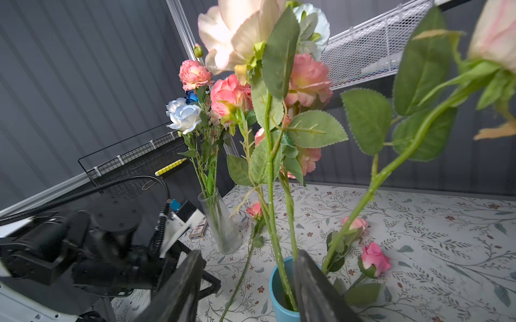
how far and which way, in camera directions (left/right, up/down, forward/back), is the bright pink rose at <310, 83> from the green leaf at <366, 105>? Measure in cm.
left: 1.5 / up: 3.6 / forward: 6.0
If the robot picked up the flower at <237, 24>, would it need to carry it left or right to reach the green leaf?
right
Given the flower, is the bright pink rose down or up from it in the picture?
down
